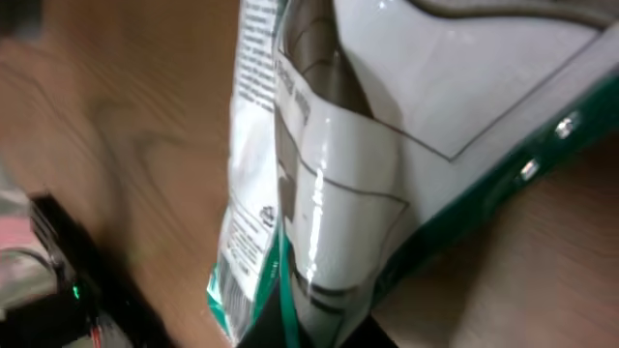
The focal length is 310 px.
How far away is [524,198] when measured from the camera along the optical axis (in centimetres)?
11.3

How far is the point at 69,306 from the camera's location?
31.7 cm

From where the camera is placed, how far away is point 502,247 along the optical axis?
0.121 meters

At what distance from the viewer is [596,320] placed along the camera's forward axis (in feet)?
0.354

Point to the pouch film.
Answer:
(319, 194)

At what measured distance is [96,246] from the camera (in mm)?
369

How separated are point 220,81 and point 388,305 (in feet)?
0.530

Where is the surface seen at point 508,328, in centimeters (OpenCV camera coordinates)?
(8.0, 6.2, 12.4)

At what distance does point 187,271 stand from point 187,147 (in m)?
0.104

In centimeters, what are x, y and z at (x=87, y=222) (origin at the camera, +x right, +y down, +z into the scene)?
(-26.4, 6.0, 37.4)

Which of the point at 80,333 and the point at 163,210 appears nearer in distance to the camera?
the point at 163,210

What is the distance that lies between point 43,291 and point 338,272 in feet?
1.423

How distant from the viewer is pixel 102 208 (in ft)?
1.114

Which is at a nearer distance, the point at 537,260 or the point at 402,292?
the point at 537,260

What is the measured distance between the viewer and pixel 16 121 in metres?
0.474

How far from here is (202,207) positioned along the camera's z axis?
23.0cm

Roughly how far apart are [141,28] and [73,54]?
13.6 centimetres

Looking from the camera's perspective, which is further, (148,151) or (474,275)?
(148,151)
